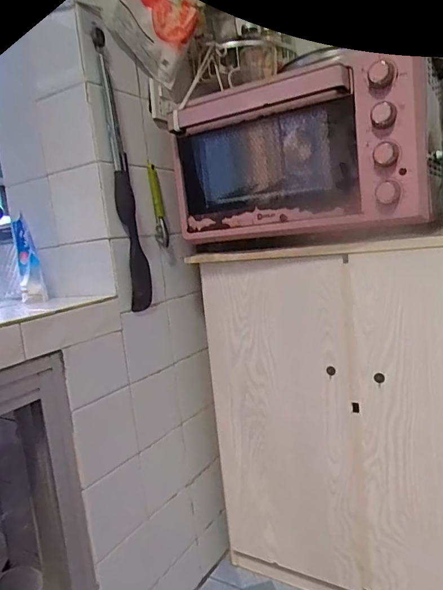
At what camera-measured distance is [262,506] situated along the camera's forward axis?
3.447 feet

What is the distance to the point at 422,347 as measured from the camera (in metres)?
0.798

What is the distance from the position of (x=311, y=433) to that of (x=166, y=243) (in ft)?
1.718

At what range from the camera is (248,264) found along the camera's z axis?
3.127 feet

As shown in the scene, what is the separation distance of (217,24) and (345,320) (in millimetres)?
785

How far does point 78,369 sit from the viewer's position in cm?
82.1

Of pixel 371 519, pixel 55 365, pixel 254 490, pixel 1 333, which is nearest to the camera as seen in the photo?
pixel 1 333

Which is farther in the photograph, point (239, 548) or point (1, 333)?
point (239, 548)

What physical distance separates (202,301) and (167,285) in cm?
10.5

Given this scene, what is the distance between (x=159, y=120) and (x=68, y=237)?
34.3cm

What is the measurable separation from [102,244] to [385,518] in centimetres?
81.9

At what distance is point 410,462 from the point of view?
0.834 meters

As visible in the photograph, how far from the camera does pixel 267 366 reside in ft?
3.224

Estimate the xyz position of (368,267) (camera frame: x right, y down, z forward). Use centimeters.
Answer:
(26.7, -4.9, 81.0)

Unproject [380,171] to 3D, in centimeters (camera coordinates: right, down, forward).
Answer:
(27.3, -21.2, 76.7)

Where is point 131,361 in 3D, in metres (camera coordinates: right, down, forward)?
(-0.188, 0.139, 0.934)

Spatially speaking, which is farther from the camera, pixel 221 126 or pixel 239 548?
pixel 239 548

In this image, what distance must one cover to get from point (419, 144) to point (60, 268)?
74.0 cm

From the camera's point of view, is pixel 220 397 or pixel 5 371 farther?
pixel 220 397

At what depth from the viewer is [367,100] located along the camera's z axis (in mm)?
760

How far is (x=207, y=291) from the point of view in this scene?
104.9 cm

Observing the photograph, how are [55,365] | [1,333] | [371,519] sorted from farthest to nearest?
[371,519], [55,365], [1,333]

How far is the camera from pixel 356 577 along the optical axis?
3.060ft
